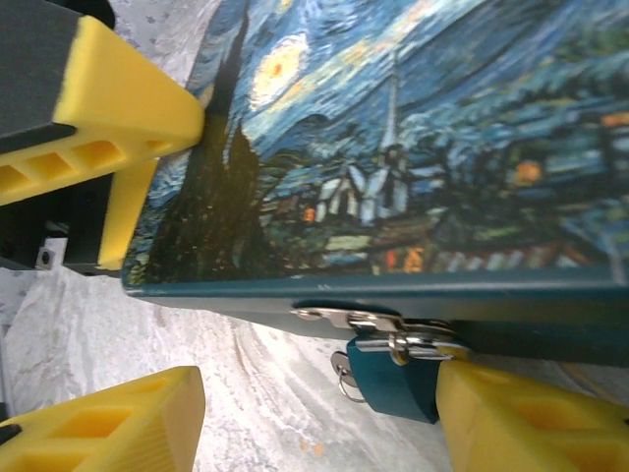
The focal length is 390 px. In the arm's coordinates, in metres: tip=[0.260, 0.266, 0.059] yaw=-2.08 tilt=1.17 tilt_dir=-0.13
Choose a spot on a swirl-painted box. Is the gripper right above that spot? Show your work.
Swirl-painted box: pixel (413, 147)
Going straight down, the gripper lands at: (359, 391)
Gap right in the image ≈ 0.047 m
Gap up in the image ≈ 0.023 m
Image right, in the arm's axes = (cos(yaw), sin(yaw)) = (cos(-2.08), sin(-2.08)) = (-0.487, -0.873)
Image up, in the arm's axes = (-sin(yaw), cos(yaw)) = (0.873, -0.487)
Move = gap right × image right + gap up × image up = 0.047 × (-0.487, -0.873) + 0.023 × (0.873, -0.487) = (-0.003, -0.052) m
Goal = tip + move = (0.260, 0.266) + (-0.003, -0.052) = (0.257, 0.214) m
Length of the move = √((-0.003)² + (-0.052)²) = 0.052 m
Lined up (within 0.02 m)? 0.052 ≥ 0.02, so no
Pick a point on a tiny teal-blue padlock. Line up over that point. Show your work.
Tiny teal-blue padlock: pixel (393, 382)
Going straight down, the gripper lands at: (359, 391)
Gap right in the image ≈ 0.011 m
Gap up in the image ≈ 0.001 m
Image right, in the arm's axes = (cos(yaw), sin(yaw)) = (cos(-2.08), sin(-2.08)) = (-0.487, -0.873)
Image up, in the arm's axes = (-sin(yaw), cos(yaw)) = (0.873, -0.487)
Move = gap right × image right + gap up × image up = 0.011 × (-0.487, -0.873) + 0.001 × (0.873, -0.487) = (-0.004, -0.010) m
Goal = tip + move = (0.260, 0.266) + (-0.004, -0.010) = (0.256, 0.256) m
Length of the move = √((-0.004)² + (-0.010)²) = 0.011 m
Lined up to begin with (within 0.02 m)? 0.011 < 0.02, so yes
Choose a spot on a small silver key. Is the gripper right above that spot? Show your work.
Small silver key: pixel (341, 368)
Going straight down, the gripper lands at: (359, 391)
Gap right in the image ≈ -0.022 m
Gap up in the image ≈ 0.014 m
Image right, in the arm's axes = (cos(yaw), sin(yaw)) = (cos(-2.08), sin(-2.08)) = (-0.487, -0.873)
Image up, in the arm's axes = (-sin(yaw), cos(yaw)) = (0.873, -0.487)
Move = gap right × image right + gap up × image up = -0.022 × (-0.487, -0.873) + 0.014 × (0.873, -0.487) = (0.023, 0.012) m
Goal = tip + move = (0.260, 0.266) + (0.023, 0.012) = (0.283, 0.278) m
Length of the move = √(0.023² + 0.012²) = 0.026 m
Lined up (within 0.02 m)? 0.026 ≥ 0.02, so no
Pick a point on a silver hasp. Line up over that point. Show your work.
Silver hasp: pixel (366, 319)
Going straight down, the gripper lands at: (359, 391)
Gap right in the image ≈ 0.023 m
Gap up in the image ≈ 0.006 m
Image right, in the arm's axes = (cos(yaw), sin(yaw)) = (cos(-2.08), sin(-2.08)) = (-0.487, -0.873)
Image up, in the arm's axes = (-sin(yaw), cos(yaw)) = (0.873, -0.487)
Move = gap right × image right + gap up × image up = 0.023 × (-0.487, -0.873) + 0.006 × (0.873, -0.487) = (-0.006, -0.023) m
Goal = tip + move = (0.260, 0.266) + (-0.006, -0.023) = (0.254, 0.243) m
Length of the move = √((-0.006)² + (-0.023)²) = 0.024 m
Lined up to begin with (within 0.02 m)? 0.024 ≥ 0.02, so no
